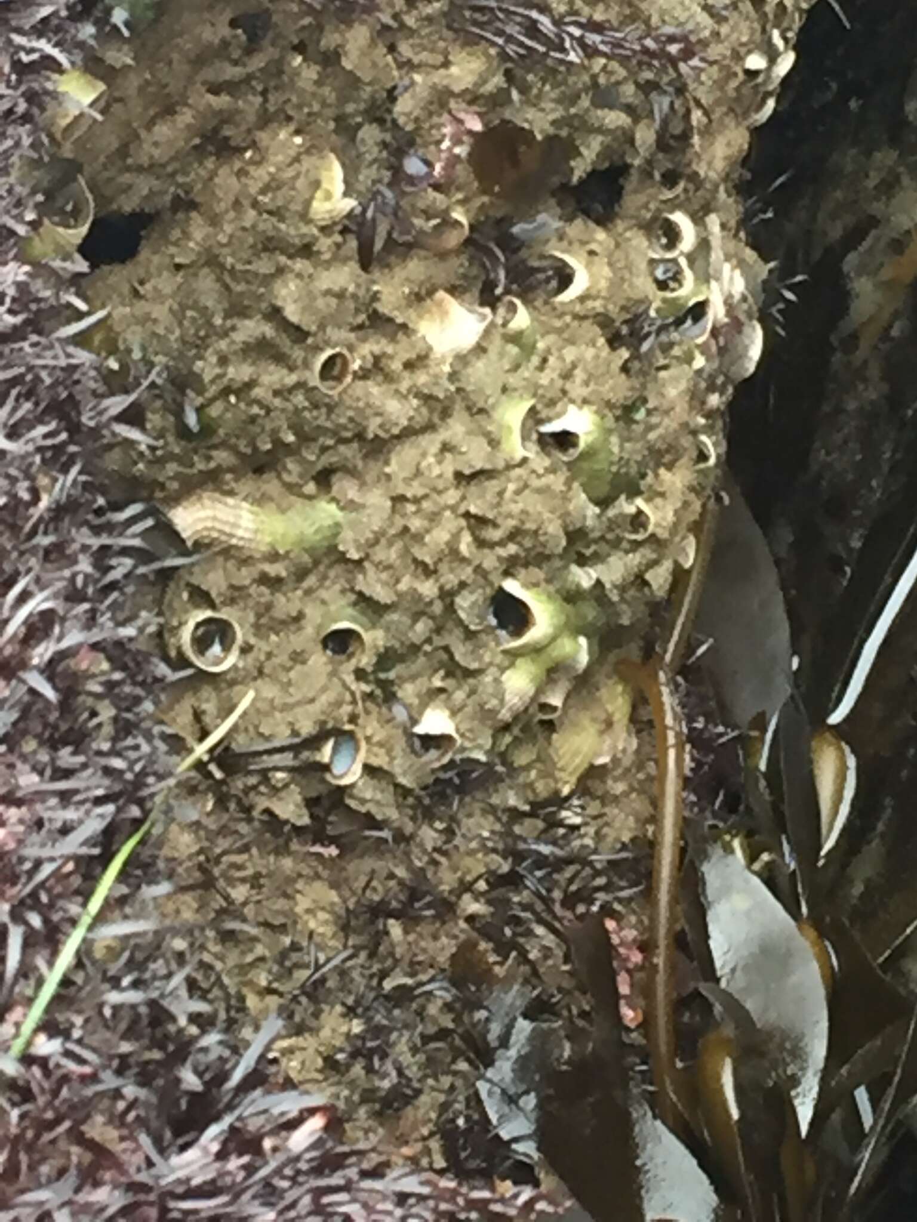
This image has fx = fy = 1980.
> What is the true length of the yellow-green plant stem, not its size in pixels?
around 3.5 inches
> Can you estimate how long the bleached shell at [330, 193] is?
around 0.6 inches
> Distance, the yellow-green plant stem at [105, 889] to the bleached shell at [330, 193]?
around 6.1 inches
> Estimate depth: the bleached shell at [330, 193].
around 16.8 inches
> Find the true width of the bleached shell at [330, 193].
around 0.3 inches
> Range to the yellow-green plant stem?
around 16.2 inches
